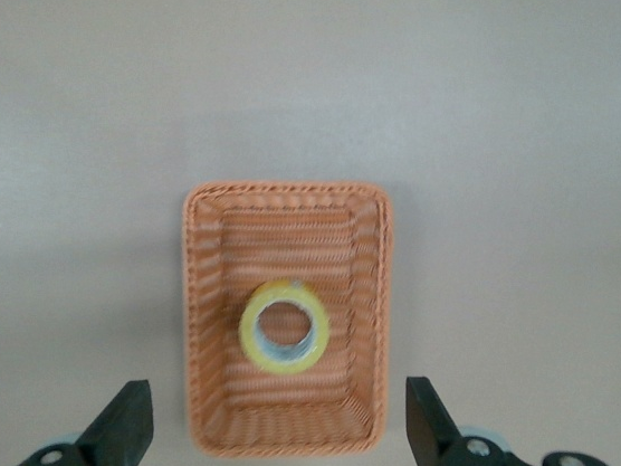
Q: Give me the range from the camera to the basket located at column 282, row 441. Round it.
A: 21 in.
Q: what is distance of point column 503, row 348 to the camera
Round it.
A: 23 in.
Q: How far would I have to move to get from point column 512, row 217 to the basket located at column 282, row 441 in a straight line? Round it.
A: 16 in.
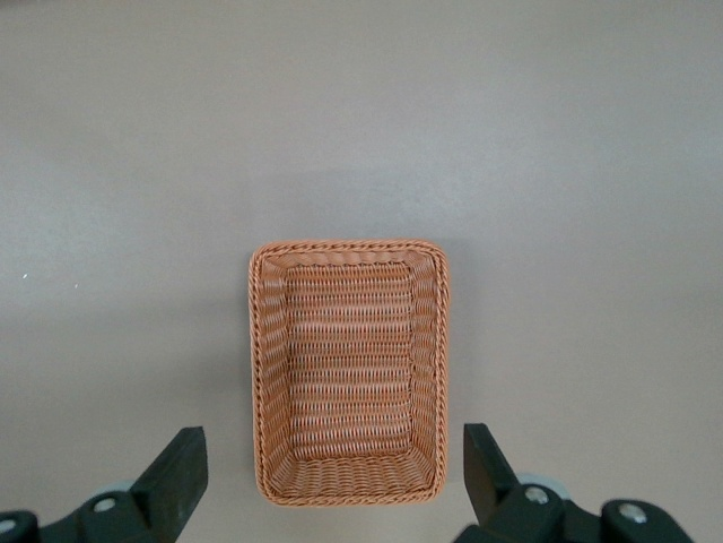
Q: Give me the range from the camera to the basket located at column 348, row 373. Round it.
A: 23 in.
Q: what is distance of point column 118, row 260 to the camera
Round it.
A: 23 in.
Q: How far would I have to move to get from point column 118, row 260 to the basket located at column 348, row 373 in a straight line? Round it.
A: 13 in.
